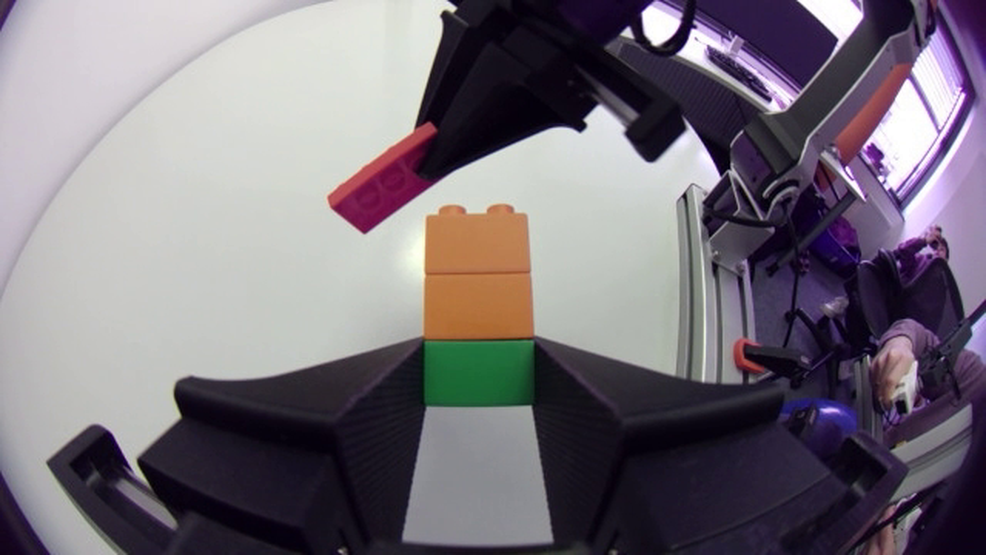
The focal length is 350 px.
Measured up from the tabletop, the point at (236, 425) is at 19.8 centimetres.
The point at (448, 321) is 15.3 centimetres above the tabletop.
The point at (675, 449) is 20.8 centimetres above the tabletop.
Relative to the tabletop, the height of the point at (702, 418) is 21.1 centimetres.
